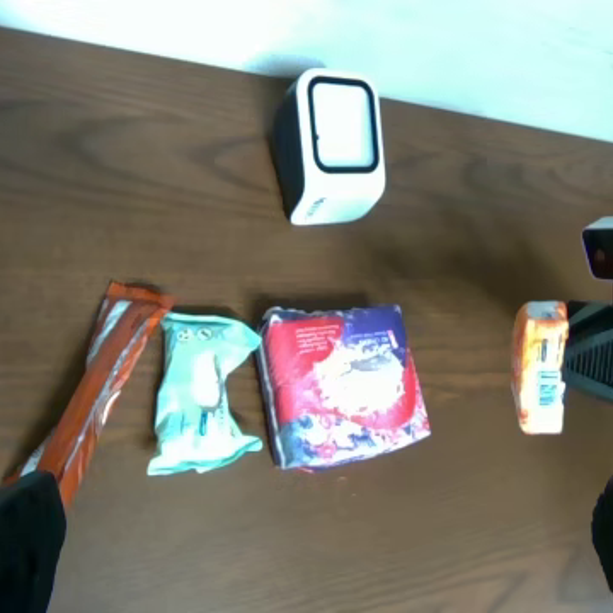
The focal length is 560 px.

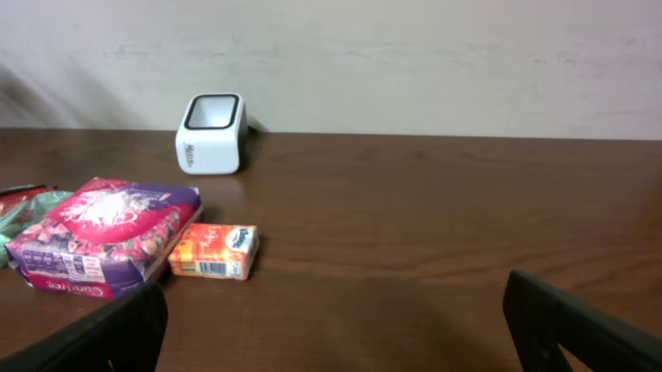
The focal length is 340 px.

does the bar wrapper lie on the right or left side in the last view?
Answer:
left
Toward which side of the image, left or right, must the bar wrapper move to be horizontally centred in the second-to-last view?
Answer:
left
